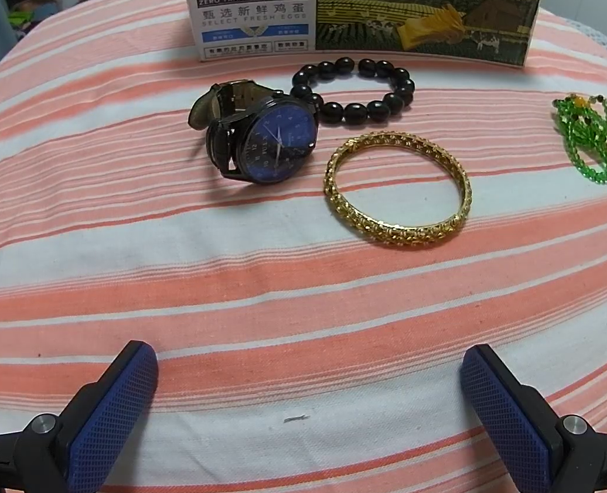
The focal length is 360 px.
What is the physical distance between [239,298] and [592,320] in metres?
0.145

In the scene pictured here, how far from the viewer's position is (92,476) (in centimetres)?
6.1

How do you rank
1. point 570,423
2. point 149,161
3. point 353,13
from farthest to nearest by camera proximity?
point 353,13 > point 149,161 > point 570,423

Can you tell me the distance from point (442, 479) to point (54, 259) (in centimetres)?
17.3

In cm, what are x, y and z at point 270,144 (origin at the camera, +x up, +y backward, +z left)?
(4.1, -14.3, 1.3)

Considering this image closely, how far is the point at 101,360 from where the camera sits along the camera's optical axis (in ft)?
0.359

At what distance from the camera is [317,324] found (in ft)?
0.392

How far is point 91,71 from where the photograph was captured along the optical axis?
24.3 cm

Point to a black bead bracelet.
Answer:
[356,91]

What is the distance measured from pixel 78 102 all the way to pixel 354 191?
0.214 meters

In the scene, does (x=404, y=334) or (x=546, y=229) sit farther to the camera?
(x=546, y=229)

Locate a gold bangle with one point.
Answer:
[397,188]

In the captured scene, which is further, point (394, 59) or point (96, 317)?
point (394, 59)

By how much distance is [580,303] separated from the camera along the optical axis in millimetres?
120

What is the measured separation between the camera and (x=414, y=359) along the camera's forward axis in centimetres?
11.2

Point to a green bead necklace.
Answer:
(590,138)

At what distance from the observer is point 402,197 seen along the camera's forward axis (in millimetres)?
153

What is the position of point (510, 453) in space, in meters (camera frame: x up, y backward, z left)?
(-0.053, -0.069, -0.052)

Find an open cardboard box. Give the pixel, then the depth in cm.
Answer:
(365,6), 21.1 cm

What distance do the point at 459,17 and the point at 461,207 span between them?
0.178 metres

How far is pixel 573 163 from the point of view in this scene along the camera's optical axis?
0.570ft
